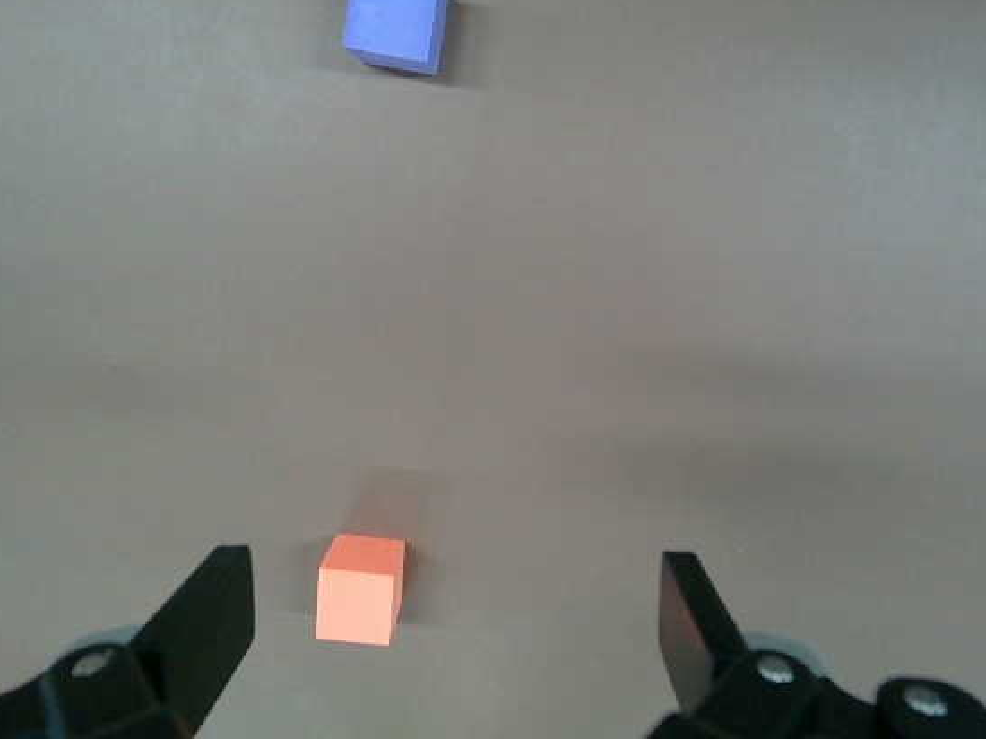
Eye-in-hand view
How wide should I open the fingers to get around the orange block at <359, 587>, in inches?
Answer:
2.7
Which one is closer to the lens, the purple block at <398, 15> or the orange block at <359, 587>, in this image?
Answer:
purple block
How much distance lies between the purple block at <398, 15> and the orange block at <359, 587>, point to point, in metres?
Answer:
0.432
